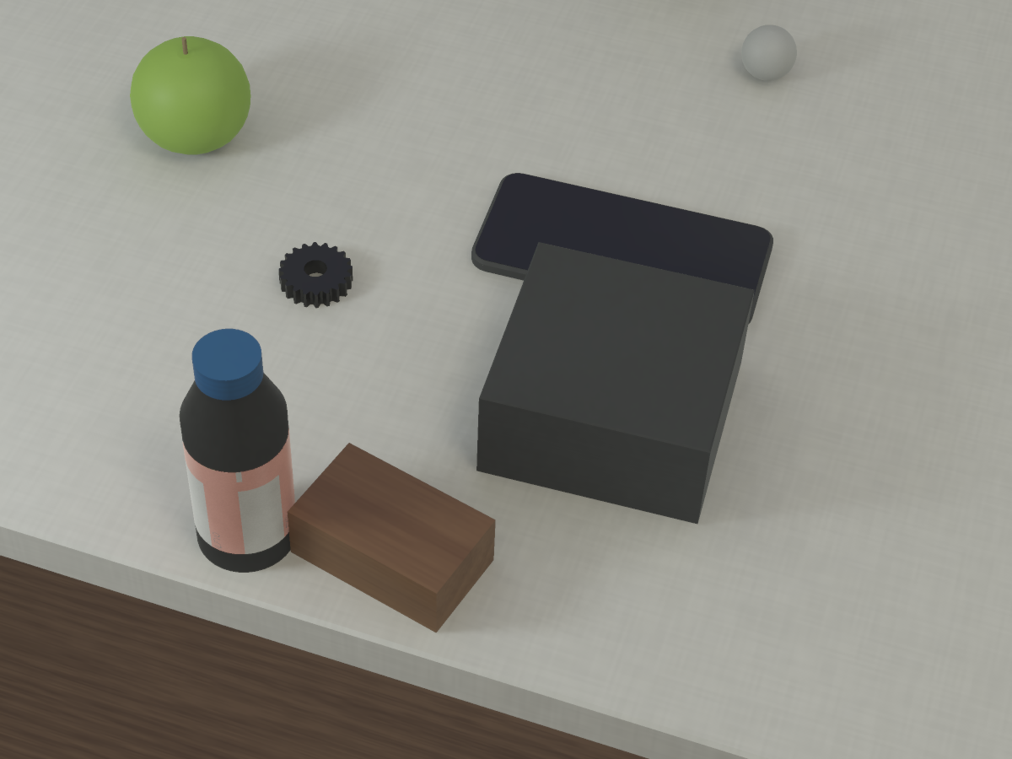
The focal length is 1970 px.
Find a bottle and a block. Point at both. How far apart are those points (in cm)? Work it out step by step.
Bottle: at (237, 454), depth ≈ 86.3 cm
Block: at (392, 536), depth ≈ 90.7 cm
Gap across the image ≈ 7.7 cm
Depth gap = 90.7 − 86.3 = 4.4 cm
Distance = √(gap across the image² + depth gap²) = √(7.7² + 4.4²) = 8.9 cm
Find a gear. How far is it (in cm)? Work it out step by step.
Position in the image: (320, 285)
Edge pixels: (279, 274), (352, 274)
Size in the image = 352 − 279 = 73 px
Real size ≈ 3.8 cm
Depth = focal length × real size ÷ size in the image = 1970 × 3.8 ÷ 73 = 102.5 cm
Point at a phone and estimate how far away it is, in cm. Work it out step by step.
Position in the image: (616, 233)
Edge pixels: (484, 218), (763, 280)
Size in the image = √((763 − 484)² + (280 − 218)²) = 286 px
Real size ≈ 15.6 cm
Depth = focal length × real size ÷ size in the image = 1970 × 15.6 ÷ 286 = 107.5 cm
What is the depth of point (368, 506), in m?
0.918
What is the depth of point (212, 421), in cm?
85.6
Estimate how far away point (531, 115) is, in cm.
114.7
